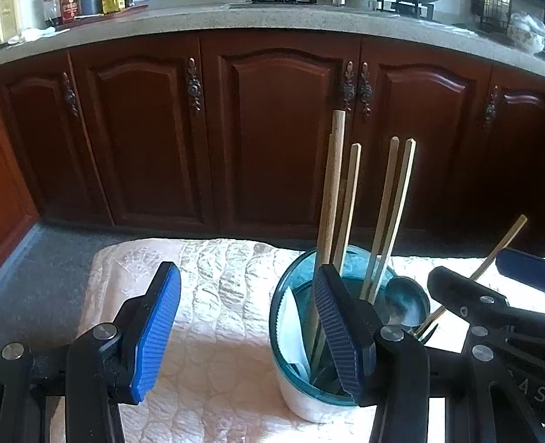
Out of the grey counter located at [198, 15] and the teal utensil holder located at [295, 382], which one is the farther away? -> The grey counter
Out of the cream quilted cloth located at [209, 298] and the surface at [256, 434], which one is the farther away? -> The cream quilted cloth located at [209, 298]
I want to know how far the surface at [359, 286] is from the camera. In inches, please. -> 10.3 inches
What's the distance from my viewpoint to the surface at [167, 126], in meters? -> 0.842 meters
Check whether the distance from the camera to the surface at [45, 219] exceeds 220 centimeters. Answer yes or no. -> No
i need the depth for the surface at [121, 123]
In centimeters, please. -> 83.6 centimeters
